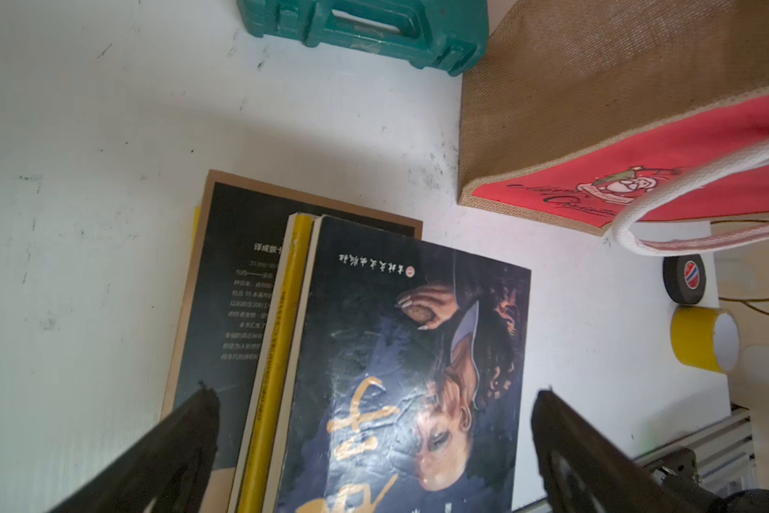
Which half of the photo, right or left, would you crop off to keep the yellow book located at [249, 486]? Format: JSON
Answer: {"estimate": "right"}
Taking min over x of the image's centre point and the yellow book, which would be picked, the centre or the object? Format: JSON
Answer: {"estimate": "the object"}
